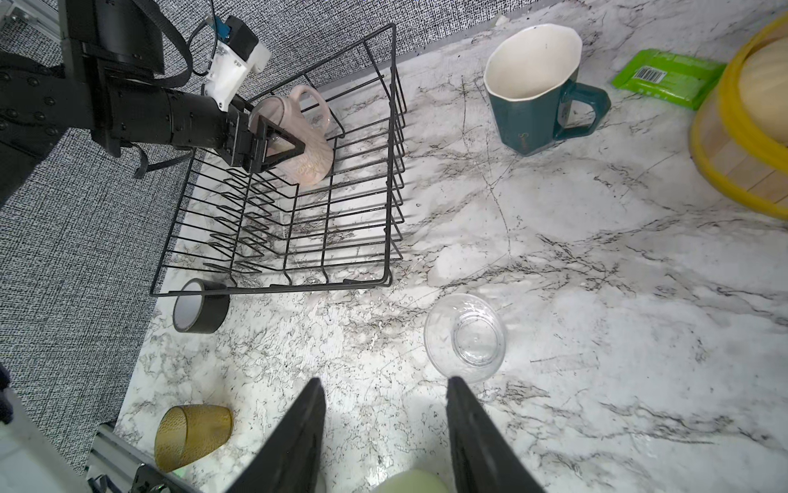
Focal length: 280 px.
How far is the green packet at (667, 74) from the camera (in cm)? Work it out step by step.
Real span ≈ 4.9 cm
Endpoints: (661, 98), (674, 54)
Apparent span = √((674 − 661)² + (98 − 54)²) = 46 px
Distance from the camera = focal length × real span ÷ apparent span = 280 × 4.9 ÷ 46 = 29.8 cm
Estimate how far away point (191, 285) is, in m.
0.53
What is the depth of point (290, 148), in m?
0.36
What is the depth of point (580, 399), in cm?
26.0
